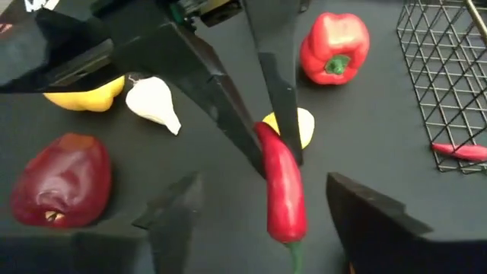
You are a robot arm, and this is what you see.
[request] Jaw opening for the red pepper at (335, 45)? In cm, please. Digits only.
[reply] 7.0
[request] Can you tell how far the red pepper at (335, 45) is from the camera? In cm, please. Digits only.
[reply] 27.0
